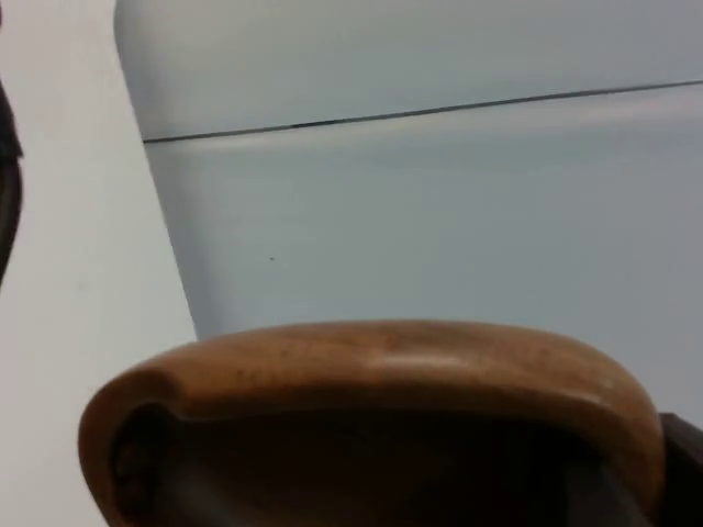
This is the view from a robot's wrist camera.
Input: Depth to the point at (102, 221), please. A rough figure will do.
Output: approximately 508 mm
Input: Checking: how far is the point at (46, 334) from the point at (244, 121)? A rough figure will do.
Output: approximately 220 mm
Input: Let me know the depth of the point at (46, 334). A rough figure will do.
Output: approximately 456 mm
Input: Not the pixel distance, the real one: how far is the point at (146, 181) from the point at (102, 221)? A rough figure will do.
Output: approximately 64 mm
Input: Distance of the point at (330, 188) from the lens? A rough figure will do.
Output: approximately 536 mm
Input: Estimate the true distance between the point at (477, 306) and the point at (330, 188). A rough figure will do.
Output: approximately 151 mm
